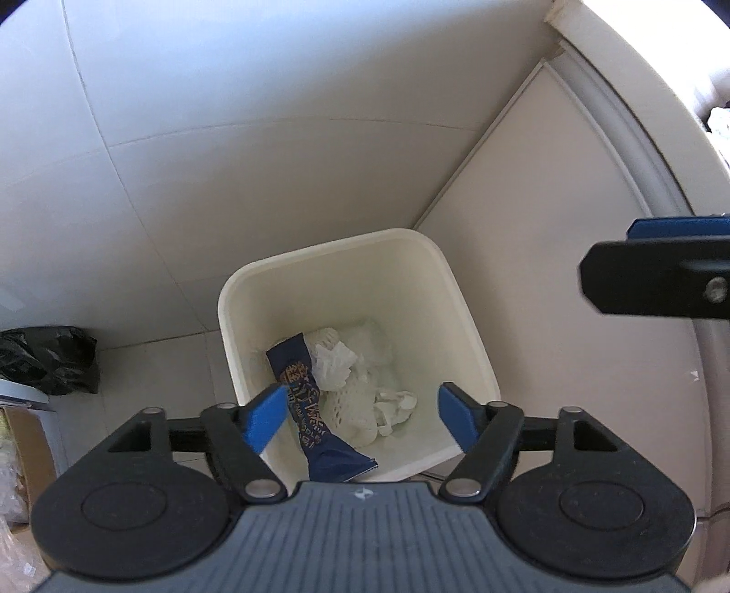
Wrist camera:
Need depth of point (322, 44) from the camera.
about 16.9 centimetres
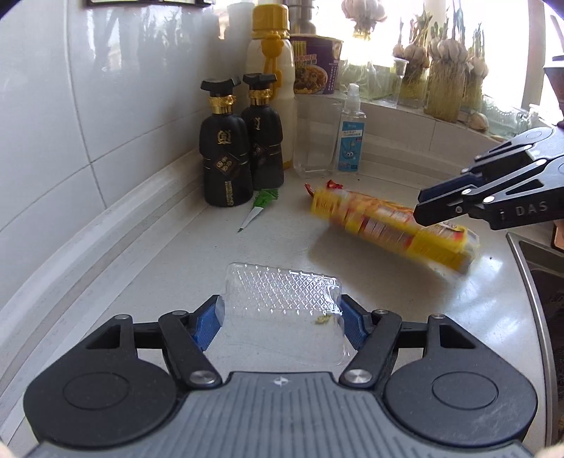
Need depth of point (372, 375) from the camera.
about 5.8 centimetres
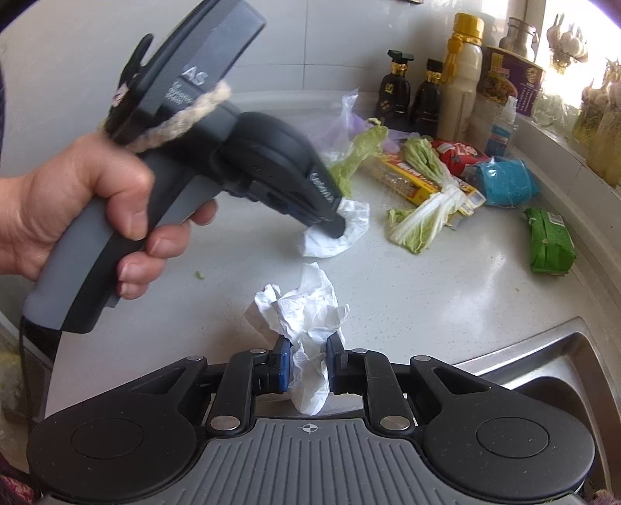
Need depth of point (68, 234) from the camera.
about 9.9 centimetres
